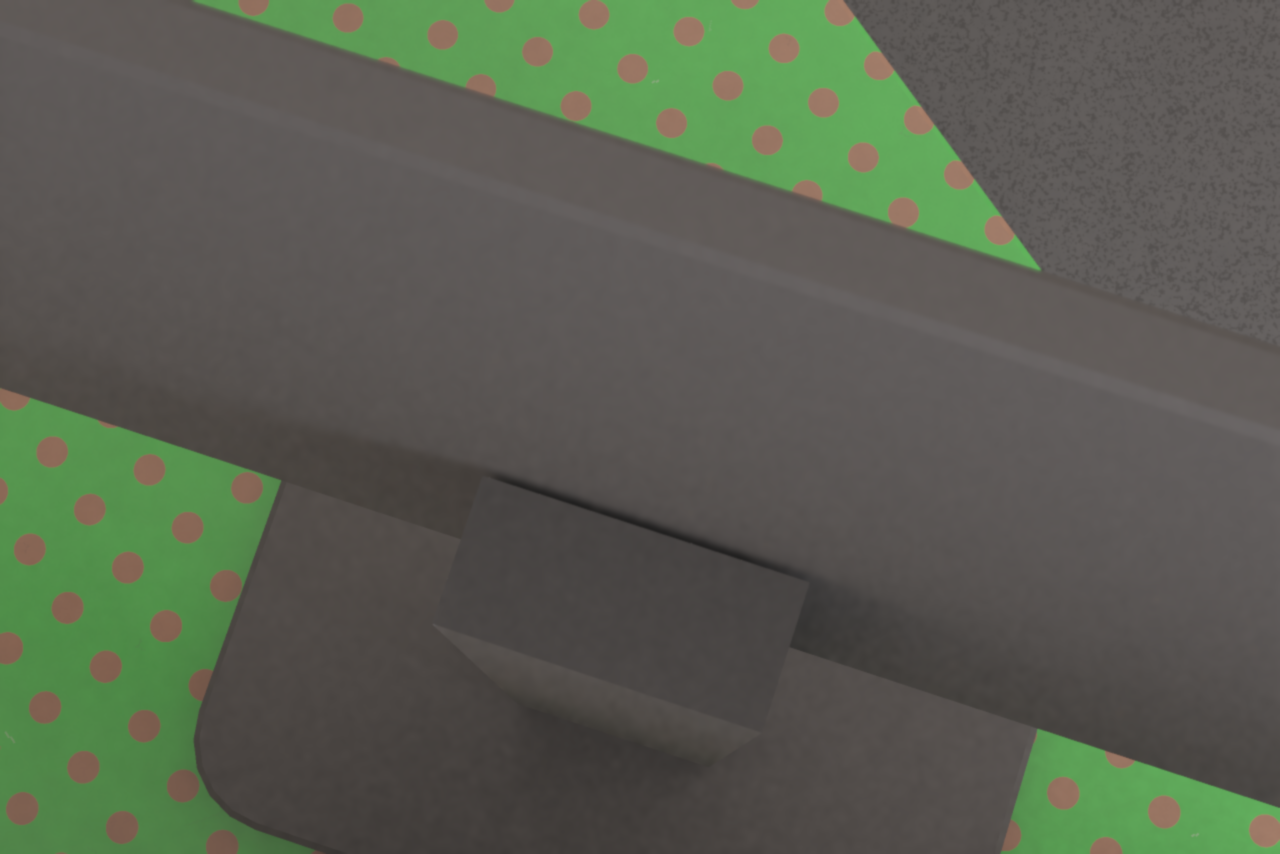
the surface at 468,451 to the surface at 355,28 dist:
34 centimetres.
depth to the surface at 325,699:
63 centimetres.
camera depth of the surface at 355,28:
68 centimetres.
the surface at 611,806 distance from viewpoint:
63 centimetres.
the surface at 1206,536 depth estimate:
24 centimetres.
point-to-point distance the surface at 325,699–the surface at 387,656:
2 centimetres.
Distance (the surface at 611,806, the surface at 990,302):
45 centimetres.
